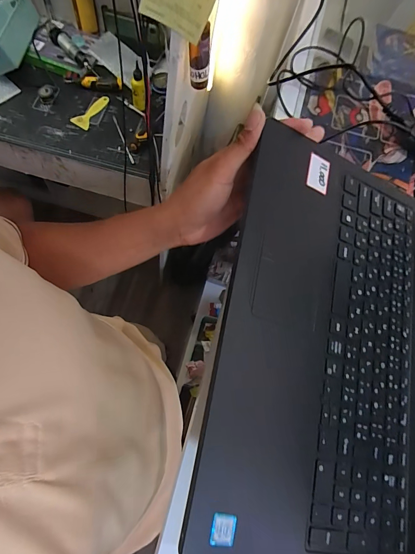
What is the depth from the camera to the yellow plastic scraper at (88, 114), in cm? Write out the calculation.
Edge pixels: (73, 124), (109, 97)
Physical span across the view ≈ 12.4 cm
Span in the image = √((109 − 73)² + (124 − 97)²) = 45 px
Focal length ≈ 310 px
Distance = focal length × physical span ÷ span in the image = 310 × 12.4 ÷ 45 = 85.4 cm
